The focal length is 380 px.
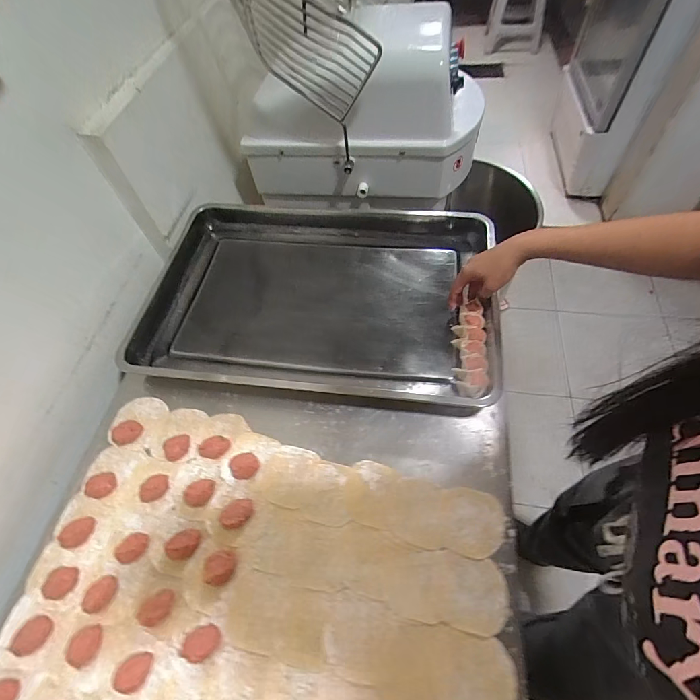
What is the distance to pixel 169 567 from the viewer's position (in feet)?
1.52

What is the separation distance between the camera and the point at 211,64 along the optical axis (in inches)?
33.18

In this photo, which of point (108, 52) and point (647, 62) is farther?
point (647, 62)

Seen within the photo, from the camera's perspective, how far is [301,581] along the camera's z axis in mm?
447

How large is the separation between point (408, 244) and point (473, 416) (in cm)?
35.6

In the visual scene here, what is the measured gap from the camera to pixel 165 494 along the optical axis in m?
0.51

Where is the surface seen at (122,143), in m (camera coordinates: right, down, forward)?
(-0.440, -0.401, 0.733)

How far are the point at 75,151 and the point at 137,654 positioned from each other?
675 mm

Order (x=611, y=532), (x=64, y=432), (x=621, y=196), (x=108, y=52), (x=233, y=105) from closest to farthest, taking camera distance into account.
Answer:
(x=611, y=532) < (x=64, y=432) < (x=108, y=52) < (x=233, y=105) < (x=621, y=196)

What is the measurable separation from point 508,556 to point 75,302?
0.71 meters

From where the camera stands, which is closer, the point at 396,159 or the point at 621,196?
the point at 396,159

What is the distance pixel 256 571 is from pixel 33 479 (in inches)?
13.88

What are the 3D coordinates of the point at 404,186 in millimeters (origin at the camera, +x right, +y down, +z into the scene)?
(121, -362, 837)

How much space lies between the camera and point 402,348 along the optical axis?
1.992 ft

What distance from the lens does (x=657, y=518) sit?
229 mm

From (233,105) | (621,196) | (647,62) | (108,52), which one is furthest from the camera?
(621,196)

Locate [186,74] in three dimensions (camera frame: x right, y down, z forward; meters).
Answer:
(-0.334, -0.564, 0.774)

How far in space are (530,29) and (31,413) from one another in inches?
111.30

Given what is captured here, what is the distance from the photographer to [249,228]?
776mm

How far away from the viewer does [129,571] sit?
46.7 cm

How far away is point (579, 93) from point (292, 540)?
2406 millimetres

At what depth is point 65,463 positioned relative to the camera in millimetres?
567

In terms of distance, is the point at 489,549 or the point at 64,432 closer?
the point at 489,549
